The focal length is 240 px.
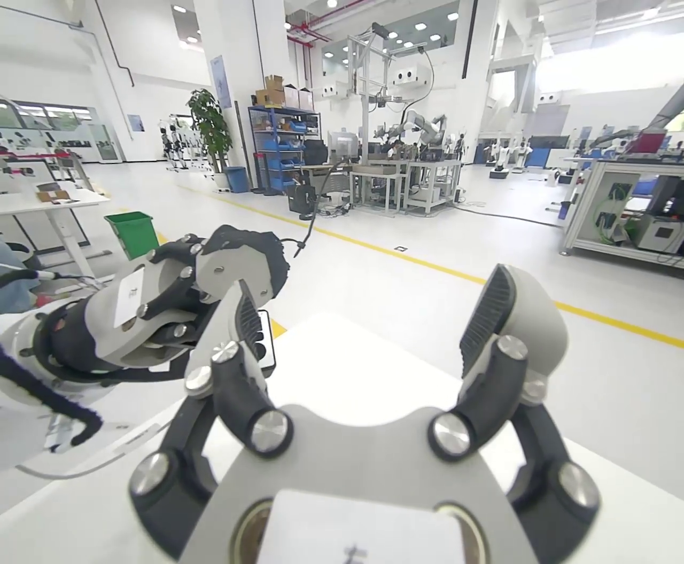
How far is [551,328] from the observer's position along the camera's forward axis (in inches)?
3.09

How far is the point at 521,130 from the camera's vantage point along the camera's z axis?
5.823 metres

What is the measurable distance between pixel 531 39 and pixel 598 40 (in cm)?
126.7

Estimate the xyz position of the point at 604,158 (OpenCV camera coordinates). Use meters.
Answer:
(2.271, -0.985, 2.237)

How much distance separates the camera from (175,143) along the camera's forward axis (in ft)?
19.110

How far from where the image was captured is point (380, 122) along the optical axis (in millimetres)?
4332

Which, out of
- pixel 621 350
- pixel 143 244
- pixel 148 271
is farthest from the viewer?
pixel 143 244

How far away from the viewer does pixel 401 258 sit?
2446 mm

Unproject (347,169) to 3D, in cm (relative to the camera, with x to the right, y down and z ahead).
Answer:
(-26.1, -165.9, 416.1)

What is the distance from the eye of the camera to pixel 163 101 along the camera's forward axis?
587.1 cm

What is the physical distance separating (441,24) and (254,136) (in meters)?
5.119

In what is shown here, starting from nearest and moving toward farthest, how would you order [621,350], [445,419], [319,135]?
[445,419], [621,350], [319,135]

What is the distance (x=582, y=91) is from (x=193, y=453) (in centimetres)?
803.4

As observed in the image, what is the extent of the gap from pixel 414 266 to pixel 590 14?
7.000 metres

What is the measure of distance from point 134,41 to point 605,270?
30.549 feet

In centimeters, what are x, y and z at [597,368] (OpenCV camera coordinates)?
(123.5, 54.8, 125.3)

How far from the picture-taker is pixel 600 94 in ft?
16.461

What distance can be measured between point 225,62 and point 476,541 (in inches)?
242.59

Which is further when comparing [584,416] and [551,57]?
[551,57]

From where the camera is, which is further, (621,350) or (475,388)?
(621,350)

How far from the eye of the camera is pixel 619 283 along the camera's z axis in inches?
78.96

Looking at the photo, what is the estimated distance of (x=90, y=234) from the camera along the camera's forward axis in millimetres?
2691

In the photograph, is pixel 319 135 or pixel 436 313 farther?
pixel 319 135
